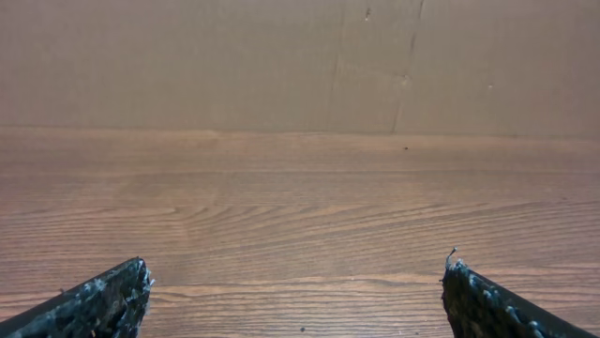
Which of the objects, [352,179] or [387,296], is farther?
[352,179]

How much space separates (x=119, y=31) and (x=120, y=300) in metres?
0.564

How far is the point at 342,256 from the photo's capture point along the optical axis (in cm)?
33.5

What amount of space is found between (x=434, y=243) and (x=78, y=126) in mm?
638

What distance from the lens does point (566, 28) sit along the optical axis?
1.986ft

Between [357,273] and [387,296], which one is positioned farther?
[357,273]

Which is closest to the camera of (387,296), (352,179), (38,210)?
(387,296)

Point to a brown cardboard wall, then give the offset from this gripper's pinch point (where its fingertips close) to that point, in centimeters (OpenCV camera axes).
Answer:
[300,56], offset (0.0, -24.2, 46.9)

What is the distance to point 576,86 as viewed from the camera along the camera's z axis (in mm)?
669

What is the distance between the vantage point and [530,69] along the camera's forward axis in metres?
0.636

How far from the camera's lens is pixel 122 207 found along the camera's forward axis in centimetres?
38.0

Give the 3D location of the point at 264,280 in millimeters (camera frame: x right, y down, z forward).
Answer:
(-36, 109, 301)

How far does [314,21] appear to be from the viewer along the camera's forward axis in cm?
54.0

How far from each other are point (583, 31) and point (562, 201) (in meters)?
0.394

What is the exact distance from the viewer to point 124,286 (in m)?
0.082

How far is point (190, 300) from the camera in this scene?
0.901ft

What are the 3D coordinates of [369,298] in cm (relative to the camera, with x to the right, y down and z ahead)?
(6.6, 12.3, 29.2)

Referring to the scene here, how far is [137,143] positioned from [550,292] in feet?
2.020
